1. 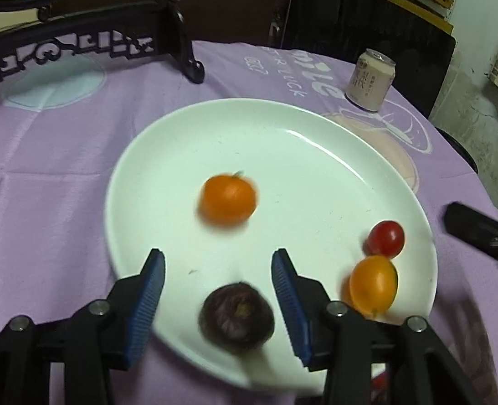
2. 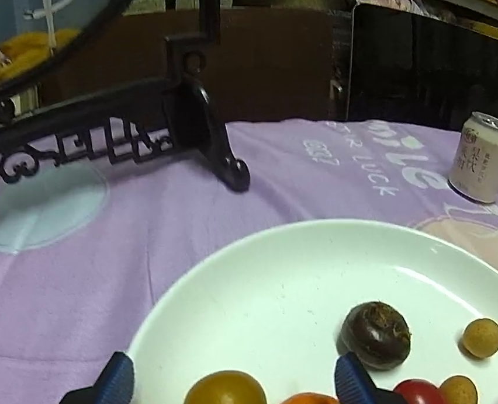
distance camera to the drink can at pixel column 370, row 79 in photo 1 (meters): 0.369
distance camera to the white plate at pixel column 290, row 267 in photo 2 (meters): 0.217
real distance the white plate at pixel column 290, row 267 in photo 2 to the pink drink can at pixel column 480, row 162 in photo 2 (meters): 0.261
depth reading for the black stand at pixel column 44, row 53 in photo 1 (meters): 0.236
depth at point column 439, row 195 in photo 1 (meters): 0.298
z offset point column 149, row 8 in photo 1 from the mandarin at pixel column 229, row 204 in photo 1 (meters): 0.107
